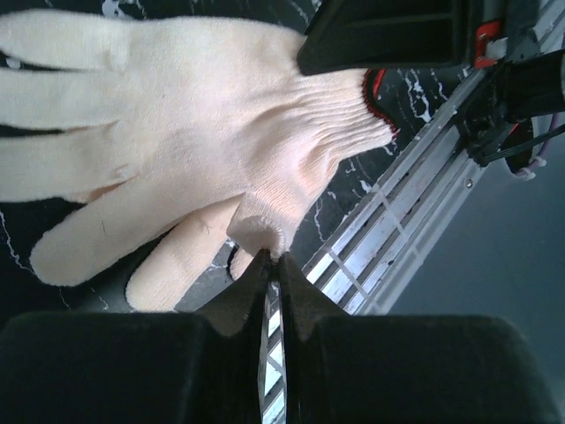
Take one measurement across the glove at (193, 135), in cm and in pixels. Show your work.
True span ≈ 14.6 cm
Edges: (186, 289), (199, 17)
Span in pixels = sqrt((199 - 186)^2 + (289 - 17)^2) = 272 px
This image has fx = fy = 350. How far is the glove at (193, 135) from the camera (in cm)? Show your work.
Depth = focal length * true span / span in pixels = 350 * 14.6 / 272 = 18.8 cm
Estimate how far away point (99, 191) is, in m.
0.171
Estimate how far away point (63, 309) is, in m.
0.174
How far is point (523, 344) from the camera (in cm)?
3.2
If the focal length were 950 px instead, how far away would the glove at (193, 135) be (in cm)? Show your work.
Depth = focal length * true span / span in pixels = 950 * 14.6 / 272 = 51.0 cm
